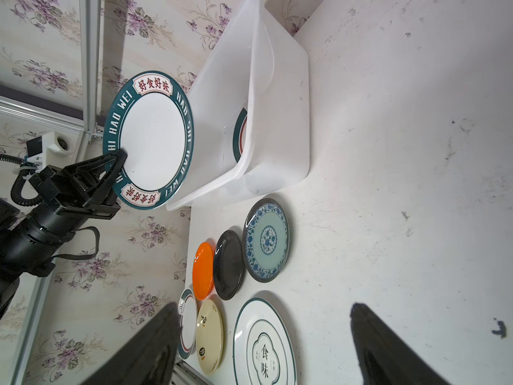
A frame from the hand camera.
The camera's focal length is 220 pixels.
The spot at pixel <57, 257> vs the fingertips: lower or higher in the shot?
Higher
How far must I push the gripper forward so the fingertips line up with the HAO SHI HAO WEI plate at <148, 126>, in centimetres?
Around 27.5 centimetres
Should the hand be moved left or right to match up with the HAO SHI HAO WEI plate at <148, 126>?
Left
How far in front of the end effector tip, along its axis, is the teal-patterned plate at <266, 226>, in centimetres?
Around 30.9 centimetres
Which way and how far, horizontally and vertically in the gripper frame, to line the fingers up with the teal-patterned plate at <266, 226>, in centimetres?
Right by 0.9 centimetres / down by 17.4 centimetres
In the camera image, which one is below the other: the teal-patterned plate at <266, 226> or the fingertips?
The fingertips
